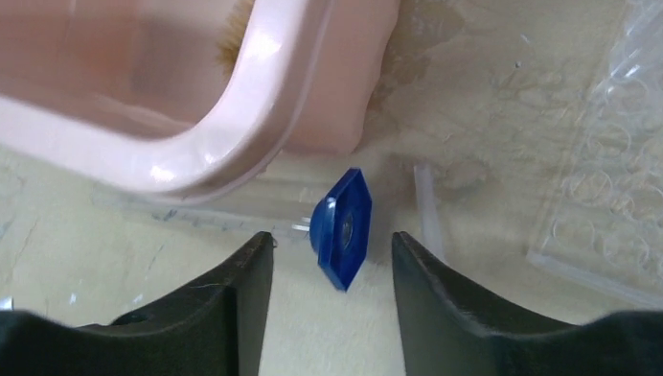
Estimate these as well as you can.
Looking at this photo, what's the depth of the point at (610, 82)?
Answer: 0.189 m
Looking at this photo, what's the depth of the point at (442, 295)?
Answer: 0.087 m
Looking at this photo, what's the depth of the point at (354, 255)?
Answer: 0.205 m
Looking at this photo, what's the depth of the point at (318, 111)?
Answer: 0.149 m
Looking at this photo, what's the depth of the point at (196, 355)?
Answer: 0.067 m
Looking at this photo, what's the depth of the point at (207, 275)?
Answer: 0.102 m
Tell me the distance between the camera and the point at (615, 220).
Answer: 0.185 m
